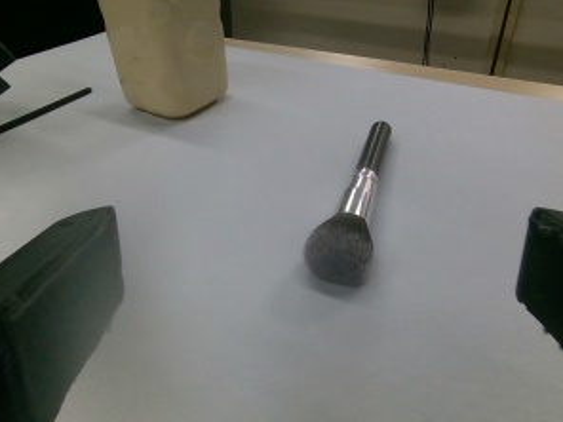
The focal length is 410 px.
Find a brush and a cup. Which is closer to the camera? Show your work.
Brush: at (339, 248), depth ≈ 19.8 cm
Cup: at (158, 8), depth ≈ 31.5 cm
Comparison: 19.8 < 31.5
Closer: brush
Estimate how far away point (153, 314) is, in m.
0.198
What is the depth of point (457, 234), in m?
0.233
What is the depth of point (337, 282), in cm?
20.6
